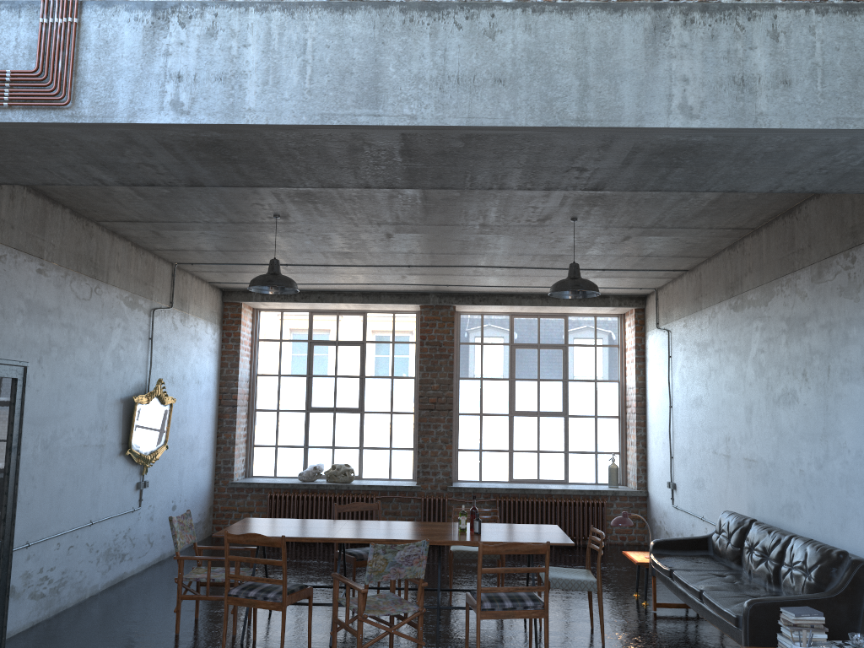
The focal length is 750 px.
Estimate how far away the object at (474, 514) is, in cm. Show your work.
Edges: (474, 495), (474, 533)
Real size: about 35.5 cm
Size in pixels = 533 - 495 = 38 px
Distance = focal length * real size / size in pixels = 750 * 35.5 / 38 = 700.7 cm
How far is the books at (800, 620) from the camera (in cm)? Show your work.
Edges: (780, 618), (825, 621)
Real size: about 29.1 cm
Size in pixels = sqrt((825 - 780)^2 + (621 - 618)^2) = 45 px
Distance = focal length * real size / size in pixels = 750 * 29.1 / 45 = 485.0 cm
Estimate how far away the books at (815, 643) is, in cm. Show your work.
Edges: (777, 640), (826, 640)
Real size: about 31.9 cm
Size in pixels = 826 - 777 = 49 px
Distance = focal length * real size / size in pixels = 750 * 31.9 / 49 = 488.3 cm
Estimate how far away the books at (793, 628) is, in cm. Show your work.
Edges: (780, 626), (828, 629)
Real size: about 31.3 cm
Size in pixels = sqrt((828 - 780)^2 + (629 - 626)^2) = 48 px
Distance = focal length * real size / size in pixels = 750 * 31.3 / 48 = 489.1 cm
